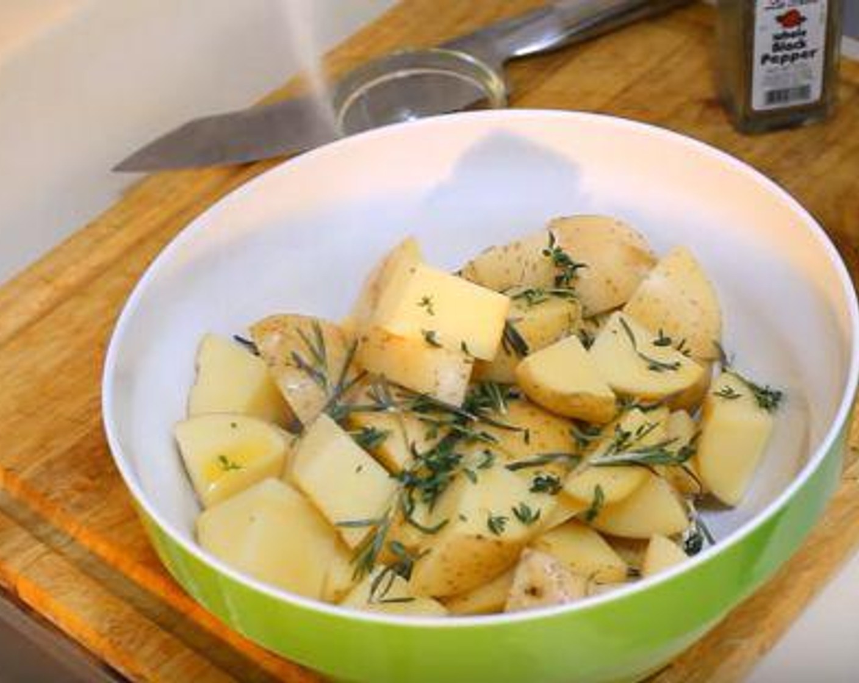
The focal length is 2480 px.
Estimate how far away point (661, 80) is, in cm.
99.7
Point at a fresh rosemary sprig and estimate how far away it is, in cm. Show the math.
Position in the image: (644, 357)
Endpoints: (618, 319), (672, 371)
Apparent size = sqrt((672 - 618)^2 + (371 - 319)^2) = 75 px
Real size: about 2.4 cm
Depth = focal length * real size / apparent size = 2480 * 2.4 / 75 = 79.4 cm
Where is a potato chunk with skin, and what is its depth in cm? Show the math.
Position in the image: (273, 538)
Endpoints: (205, 510), (348, 560)
Apparent size = sqrt((348 - 205)^2 + (560 - 510)^2) = 151 px
Real size: about 4.6 cm
Depth = focal length * real size / apparent size = 2480 * 4.6 / 151 = 75.5 cm
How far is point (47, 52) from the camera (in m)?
1.023
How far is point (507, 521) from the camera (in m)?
0.738
